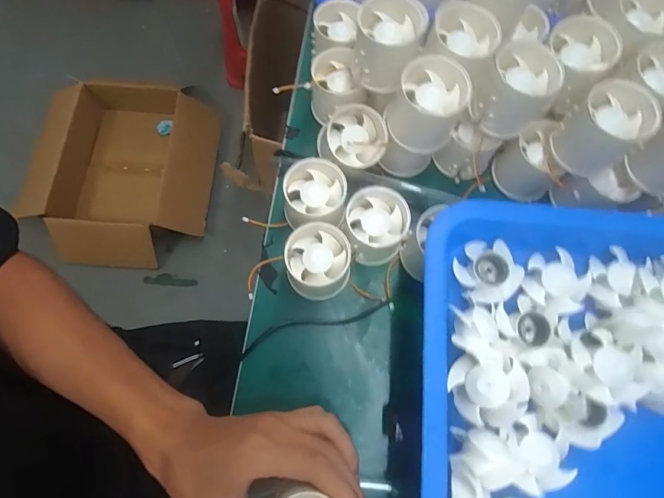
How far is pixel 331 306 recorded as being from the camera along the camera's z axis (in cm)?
34.7

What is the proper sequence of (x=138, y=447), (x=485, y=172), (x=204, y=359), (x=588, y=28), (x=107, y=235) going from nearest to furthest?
(x=138, y=447) < (x=588, y=28) < (x=485, y=172) < (x=204, y=359) < (x=107, y=235)

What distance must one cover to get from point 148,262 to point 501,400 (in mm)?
1032

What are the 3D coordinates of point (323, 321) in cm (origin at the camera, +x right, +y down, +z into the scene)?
(-0.7, 6.3, 34.3)

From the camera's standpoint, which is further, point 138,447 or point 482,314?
point 138,447

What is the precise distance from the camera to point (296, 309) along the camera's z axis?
34.5 cm

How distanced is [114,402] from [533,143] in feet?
1.32

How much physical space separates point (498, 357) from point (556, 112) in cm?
22.6

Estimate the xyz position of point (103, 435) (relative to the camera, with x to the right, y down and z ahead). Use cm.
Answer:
(-22.6, 18.4, 39.2)

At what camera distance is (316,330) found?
1.117ft

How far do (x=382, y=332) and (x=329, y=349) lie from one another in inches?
1.86

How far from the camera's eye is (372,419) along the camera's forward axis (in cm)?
32.1

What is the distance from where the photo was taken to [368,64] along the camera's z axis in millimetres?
323

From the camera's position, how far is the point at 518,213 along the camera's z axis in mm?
274

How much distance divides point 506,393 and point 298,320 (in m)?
0.17

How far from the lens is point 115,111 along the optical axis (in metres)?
1.18

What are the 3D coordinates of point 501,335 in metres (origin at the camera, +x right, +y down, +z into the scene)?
(0.111, 0.057, 0.259)

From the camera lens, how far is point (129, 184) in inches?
44.10

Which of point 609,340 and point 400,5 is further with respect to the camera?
point 400,5

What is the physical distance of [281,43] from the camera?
0.95 meters

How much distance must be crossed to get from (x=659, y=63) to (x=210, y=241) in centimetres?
99.1

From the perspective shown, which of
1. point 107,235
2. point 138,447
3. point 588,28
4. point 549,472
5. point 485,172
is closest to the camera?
point 549,472

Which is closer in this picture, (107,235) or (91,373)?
(91,373)
